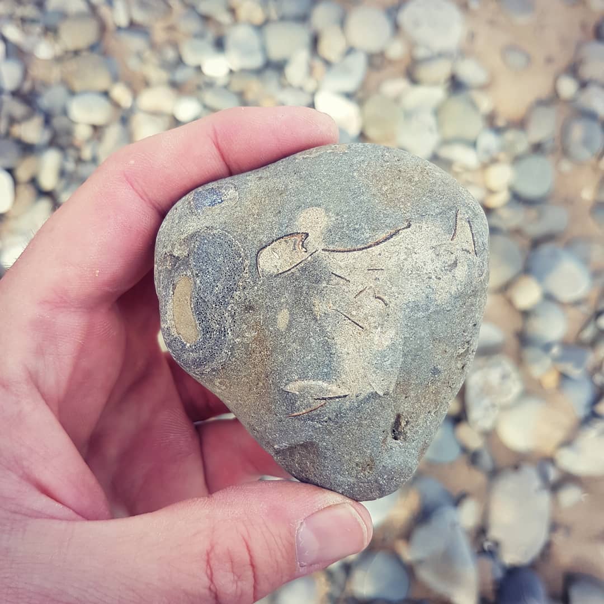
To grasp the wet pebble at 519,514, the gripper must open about 4cm.
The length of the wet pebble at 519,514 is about 6cm.
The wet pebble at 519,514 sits 54cm from the camera.
